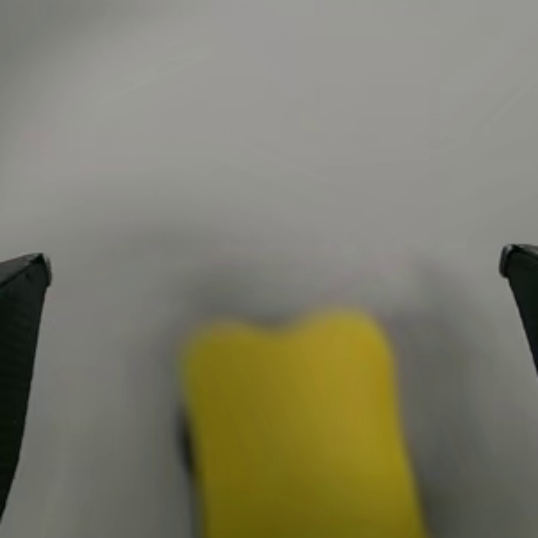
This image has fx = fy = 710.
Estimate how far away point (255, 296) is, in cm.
13.5
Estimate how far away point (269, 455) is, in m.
0.108
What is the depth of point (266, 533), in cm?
10.3
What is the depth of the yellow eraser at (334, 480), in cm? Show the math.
Real span ≈ 3.3 cm
Opposite edges: (198, 494), (413, 473)
Span in pixels = √((413 - 198)² + (494 - 473)²) = 216 px
Depth = focal length × real span / span in pixels = 710 × 3.3 / 216 = 10.8 cm
